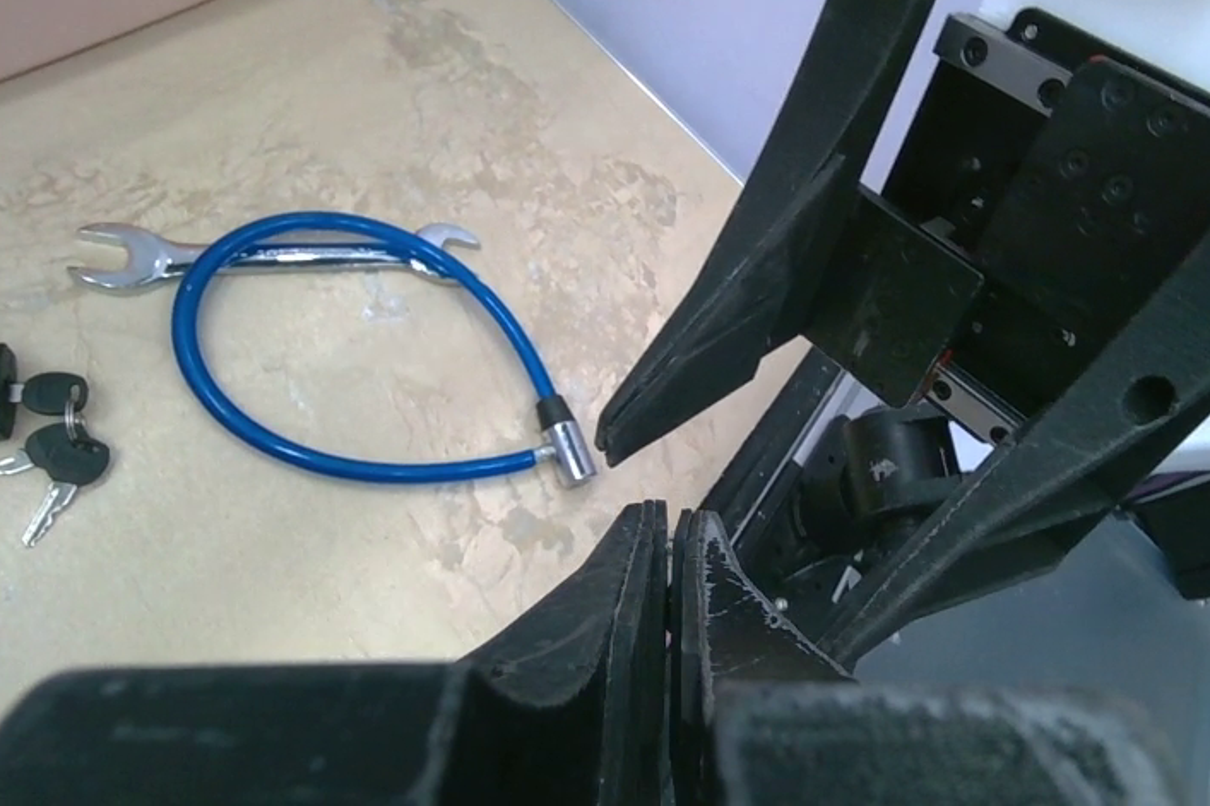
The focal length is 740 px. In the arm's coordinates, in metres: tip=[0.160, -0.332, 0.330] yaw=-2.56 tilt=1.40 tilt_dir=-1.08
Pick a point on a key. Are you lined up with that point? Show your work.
Key: pixel (71, 459)
Spot straight below the gripper: (418, 715)
Offset right in the picture ≈ -0.183 m
Offset up in the picture ≈ 0.101 m
Picture right, in the arm's axes = (cos(yaw), sin(yaw)) = (cos(-2.56), sin(-2.56)) = (-0.836, -0.549)
Picture up, in the arm's axes = (-sin(yaw), cos(yaw)) = (0.549, -0.836)
Move = offset right × picture right + offset up × picture up = -0.183 × (-0.836, -0.549) + 0.101 × (0.549, -0.836) = (0.208, 0.016) m
Goal = tip + move = (0.160, -0.332) + (0.208, 0.016) = (0.368, -0.316) m
Length of the move = √(0.208² + 0.016²) = 0.209 m
Lined up (within 0.02 m)? 0.209 ≥ 0.02, so no
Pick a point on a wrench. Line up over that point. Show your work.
Wrench: pixel (161, 259)
Spot straight below the gripper: (418, 715)
Offset right in the picture ≈ -0.187 m
Offset up in the picture ≈ 0.226 m
Picture right, in the arm's axes = (cos(yaw), sin(yaw)) = (cos(-2.56), sin(-2.56)) = (-0.836, -0.549)
Picture up, in the arm's axes = (-sin(yaw), cos(yaw)) = (0.549, -0.836)
Move = offset right × picture right + offset up × picture up = -0.187 × (-0.836, -0.549) + 0.226 × (0.549, -0.836) = (0.280, -0.086) m
Goal = tip + move = (0.160, -0.332) + (0.280, -0.086) = (0.440, -0.418) m
Length of the move = √(0.280² + (-0.086)²) = 0.293 m
Lined up before moving (within 0.02 m)? 0.293 ≥ 0.02, so no
